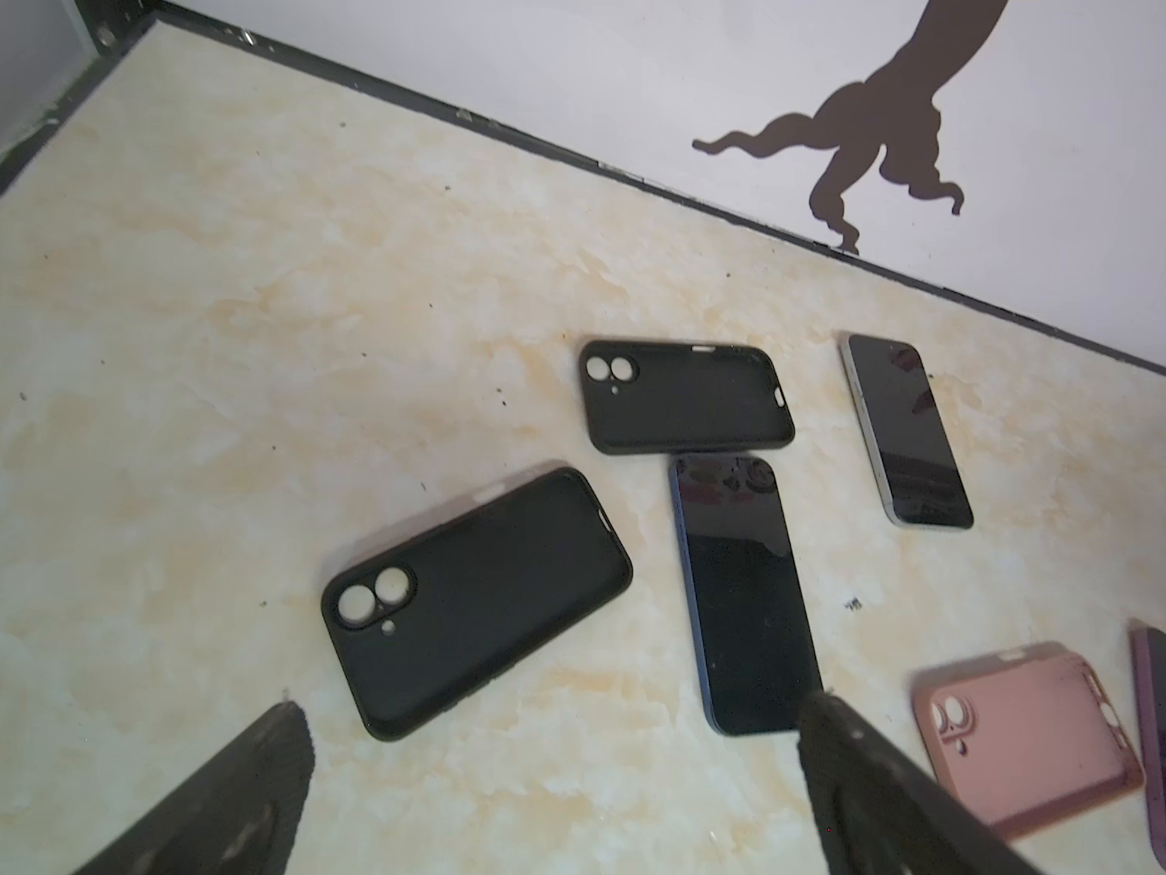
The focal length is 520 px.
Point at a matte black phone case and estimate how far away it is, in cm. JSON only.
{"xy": [524, 562], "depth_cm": 27.2}
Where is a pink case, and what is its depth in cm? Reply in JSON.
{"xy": [1032, 755], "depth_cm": 30.8}
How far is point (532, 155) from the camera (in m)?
0.41
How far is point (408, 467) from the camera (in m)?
0.28
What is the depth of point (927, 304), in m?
0.47
